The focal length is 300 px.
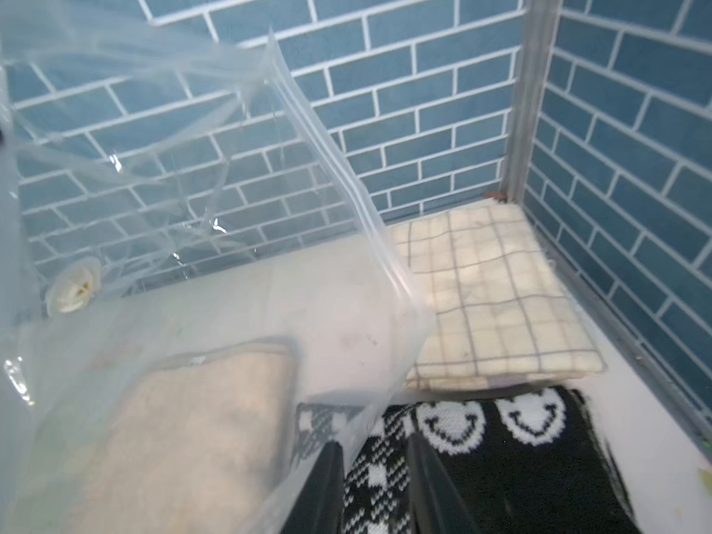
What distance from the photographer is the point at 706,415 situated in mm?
322

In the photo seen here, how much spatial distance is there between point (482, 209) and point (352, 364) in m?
0.312

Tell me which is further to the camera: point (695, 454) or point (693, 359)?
point (693, 359)

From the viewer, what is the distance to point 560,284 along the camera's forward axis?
1.208ft

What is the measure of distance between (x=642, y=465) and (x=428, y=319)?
0.238m

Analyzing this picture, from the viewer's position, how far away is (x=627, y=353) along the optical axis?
38.3cm

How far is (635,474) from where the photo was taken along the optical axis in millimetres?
269

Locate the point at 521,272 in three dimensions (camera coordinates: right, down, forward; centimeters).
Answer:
(21.3, 0.8, 38.2)

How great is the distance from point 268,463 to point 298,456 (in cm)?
3.1

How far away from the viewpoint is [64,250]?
0.591 m

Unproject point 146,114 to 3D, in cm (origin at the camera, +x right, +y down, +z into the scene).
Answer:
(-30.2, -20.5, 46.2)

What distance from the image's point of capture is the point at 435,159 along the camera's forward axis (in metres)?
0.537

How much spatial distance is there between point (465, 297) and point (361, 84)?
1.058ft

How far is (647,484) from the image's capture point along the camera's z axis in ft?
0.860

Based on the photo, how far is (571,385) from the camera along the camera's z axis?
13.13 inches

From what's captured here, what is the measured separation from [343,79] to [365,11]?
7.8 centimetres

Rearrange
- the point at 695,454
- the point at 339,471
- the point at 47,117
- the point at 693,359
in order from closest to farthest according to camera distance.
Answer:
the point at 339,471
the point at 695,454
the point at 693,359
the point at 47,117

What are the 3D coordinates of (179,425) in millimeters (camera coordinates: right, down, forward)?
(-205, 173, 359)

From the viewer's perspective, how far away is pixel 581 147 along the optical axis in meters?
0.428

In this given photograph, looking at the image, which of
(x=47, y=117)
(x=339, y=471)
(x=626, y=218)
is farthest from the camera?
(x=47, y=117)

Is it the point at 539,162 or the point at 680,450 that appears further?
the point at 539,162

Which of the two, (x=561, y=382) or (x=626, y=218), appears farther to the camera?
(x=626, y=218)

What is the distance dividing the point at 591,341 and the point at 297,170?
0.474 meters
